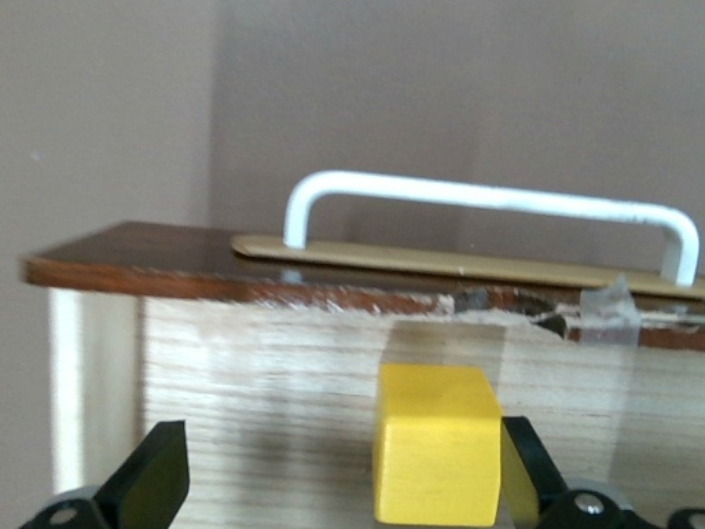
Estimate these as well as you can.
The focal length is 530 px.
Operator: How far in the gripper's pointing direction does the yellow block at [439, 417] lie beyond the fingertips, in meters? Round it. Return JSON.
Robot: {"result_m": 0.04}
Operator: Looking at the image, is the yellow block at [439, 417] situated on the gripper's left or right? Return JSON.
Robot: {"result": "right"}
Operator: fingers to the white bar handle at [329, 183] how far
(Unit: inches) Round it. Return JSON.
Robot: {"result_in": 3}
